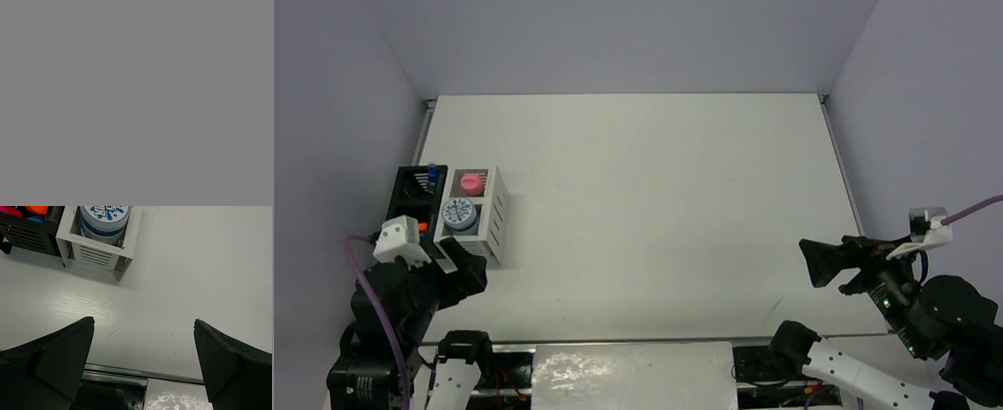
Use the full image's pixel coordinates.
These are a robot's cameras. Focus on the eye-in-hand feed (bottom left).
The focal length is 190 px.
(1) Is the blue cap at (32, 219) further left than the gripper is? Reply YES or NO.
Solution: YES
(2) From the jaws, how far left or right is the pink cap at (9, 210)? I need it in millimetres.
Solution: left: 186 millimetres
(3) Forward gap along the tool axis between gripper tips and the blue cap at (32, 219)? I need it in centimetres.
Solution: 15.8 centimetres
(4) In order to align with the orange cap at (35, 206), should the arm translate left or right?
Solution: left
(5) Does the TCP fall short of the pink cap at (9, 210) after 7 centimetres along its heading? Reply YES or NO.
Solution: YES
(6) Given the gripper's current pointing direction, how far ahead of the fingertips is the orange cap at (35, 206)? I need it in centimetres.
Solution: 17.2 centimetres
